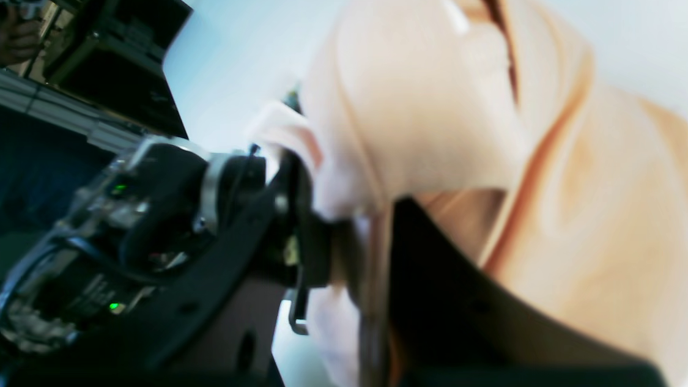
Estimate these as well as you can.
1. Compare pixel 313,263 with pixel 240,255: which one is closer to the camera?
pixel 240,255
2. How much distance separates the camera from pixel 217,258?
roughly 72 millimetres
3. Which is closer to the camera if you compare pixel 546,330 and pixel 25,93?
pixel 546,330
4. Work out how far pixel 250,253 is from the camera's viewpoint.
roughly 73 millimetres
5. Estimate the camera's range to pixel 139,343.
roughly 50 millimetres
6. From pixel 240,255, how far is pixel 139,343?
roughly 25 millimetres
